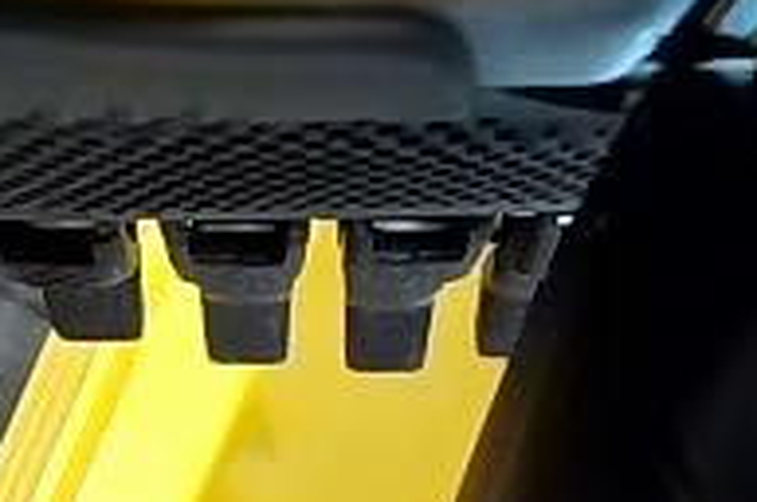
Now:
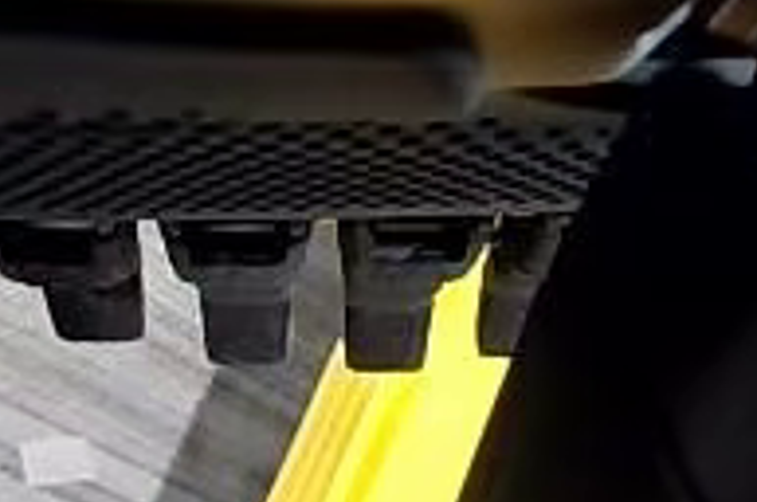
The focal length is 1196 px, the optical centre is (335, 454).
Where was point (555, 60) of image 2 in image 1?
on the gripper
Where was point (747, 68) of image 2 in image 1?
on the gripper
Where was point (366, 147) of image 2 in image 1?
on the gripper
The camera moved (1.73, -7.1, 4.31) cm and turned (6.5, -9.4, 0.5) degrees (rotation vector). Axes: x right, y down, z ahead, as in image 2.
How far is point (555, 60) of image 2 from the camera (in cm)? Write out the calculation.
Match in image 1: it moves with the camera, so can't triangulate
Depth ≈ 6.4 cm
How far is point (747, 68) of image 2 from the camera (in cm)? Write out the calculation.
Match in image 1: it moves with the camera, so can't triangulate
Depth ≈ 6.5 cm
